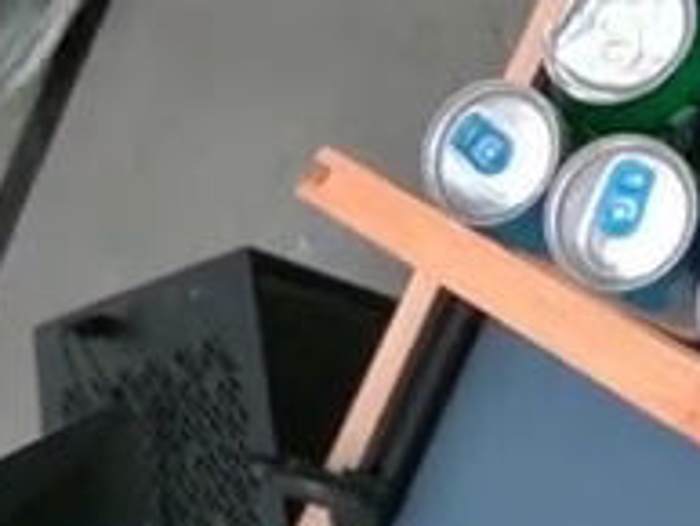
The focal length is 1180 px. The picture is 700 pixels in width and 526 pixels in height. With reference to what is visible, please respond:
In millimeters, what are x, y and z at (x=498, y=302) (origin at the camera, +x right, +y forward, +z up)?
(44, 342, -12)

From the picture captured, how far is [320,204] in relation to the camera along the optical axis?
382 mm

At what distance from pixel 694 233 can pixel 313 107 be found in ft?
3.888

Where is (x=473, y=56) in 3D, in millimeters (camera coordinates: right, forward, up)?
(150, 1395, 247)

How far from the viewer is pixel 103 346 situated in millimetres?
976

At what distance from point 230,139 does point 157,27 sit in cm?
23.5

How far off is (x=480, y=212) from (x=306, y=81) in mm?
1164

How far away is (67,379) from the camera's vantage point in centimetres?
98.8

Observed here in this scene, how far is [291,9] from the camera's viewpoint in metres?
1.565

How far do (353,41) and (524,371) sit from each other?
1.039 metres

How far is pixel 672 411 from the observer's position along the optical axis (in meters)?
0.308

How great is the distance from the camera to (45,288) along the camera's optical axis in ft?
5.613

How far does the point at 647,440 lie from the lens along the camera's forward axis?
479 millimetres

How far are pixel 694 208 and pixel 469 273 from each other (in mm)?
73

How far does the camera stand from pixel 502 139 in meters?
0.391

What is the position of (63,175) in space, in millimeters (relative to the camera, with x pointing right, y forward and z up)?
(-408, 1736, 126)

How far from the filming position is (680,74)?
37.5cm
